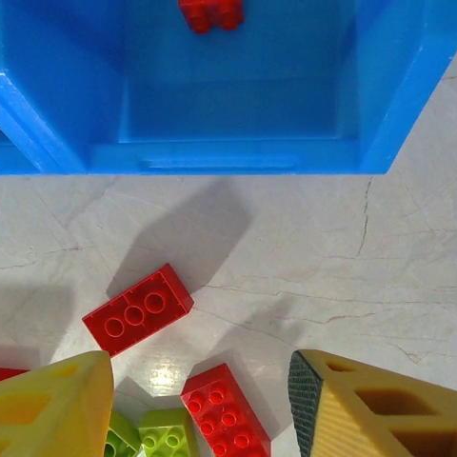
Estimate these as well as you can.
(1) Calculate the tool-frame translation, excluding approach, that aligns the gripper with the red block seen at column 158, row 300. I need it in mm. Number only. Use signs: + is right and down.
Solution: (-25, 69)
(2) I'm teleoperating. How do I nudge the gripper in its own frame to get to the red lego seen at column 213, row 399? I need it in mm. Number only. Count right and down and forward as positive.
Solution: (9, 123, 92)
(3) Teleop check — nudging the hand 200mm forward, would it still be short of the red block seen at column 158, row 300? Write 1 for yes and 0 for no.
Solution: 0
